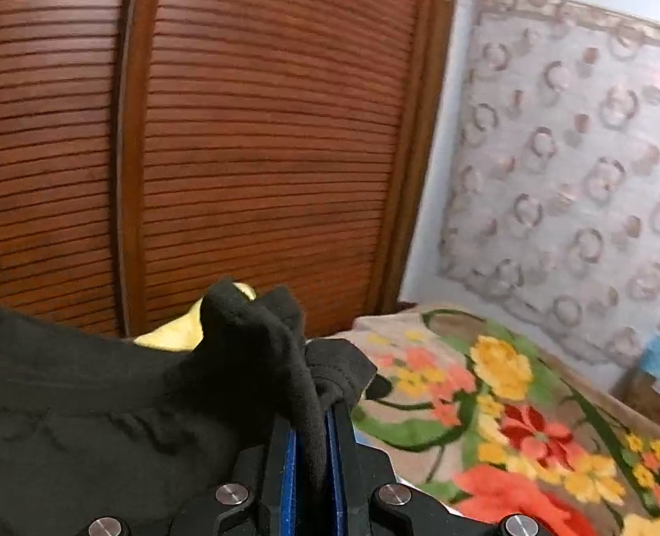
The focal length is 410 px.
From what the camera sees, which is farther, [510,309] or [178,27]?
[510,309]

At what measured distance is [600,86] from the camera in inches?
53.84

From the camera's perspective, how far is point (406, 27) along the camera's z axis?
96.4 centimetres

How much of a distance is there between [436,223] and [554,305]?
2.486ft

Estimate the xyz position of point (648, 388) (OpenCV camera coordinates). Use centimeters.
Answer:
(117.9, 39.7, 117.2)

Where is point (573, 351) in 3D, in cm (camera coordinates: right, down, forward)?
(108.4, 34.0, 161.8)

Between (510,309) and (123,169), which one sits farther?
(510,309)

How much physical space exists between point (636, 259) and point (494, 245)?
2.327 feet

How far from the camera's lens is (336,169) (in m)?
1.028

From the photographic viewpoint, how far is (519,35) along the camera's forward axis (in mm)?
1597

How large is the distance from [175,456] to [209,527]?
0.108 meters

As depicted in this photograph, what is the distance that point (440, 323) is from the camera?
44.46 inches

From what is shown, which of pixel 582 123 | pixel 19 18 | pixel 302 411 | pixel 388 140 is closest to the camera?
pixel 302 411

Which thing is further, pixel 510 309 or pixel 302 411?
pixel 510 309

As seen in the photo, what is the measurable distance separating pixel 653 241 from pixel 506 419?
1126mm

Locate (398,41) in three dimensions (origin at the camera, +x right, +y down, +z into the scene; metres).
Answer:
(0.179, -0.592, 0.970)

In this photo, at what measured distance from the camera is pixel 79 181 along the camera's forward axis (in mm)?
662

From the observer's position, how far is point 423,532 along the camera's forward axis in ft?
0.198

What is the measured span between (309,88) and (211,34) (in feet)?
0.864

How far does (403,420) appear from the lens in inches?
29.66

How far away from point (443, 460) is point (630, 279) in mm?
1296

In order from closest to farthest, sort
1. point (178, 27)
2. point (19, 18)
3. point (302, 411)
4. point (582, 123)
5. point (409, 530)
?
point (409, 530)
point (302, 411)
point (19, 18)
point (178, 27)
point (582, 123)

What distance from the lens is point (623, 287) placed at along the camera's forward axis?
142.7 cm
